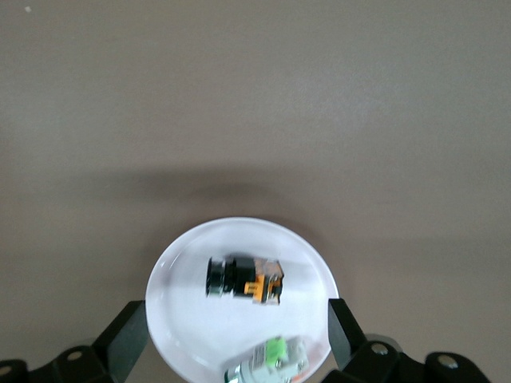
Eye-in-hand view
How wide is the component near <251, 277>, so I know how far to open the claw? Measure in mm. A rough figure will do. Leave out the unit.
36
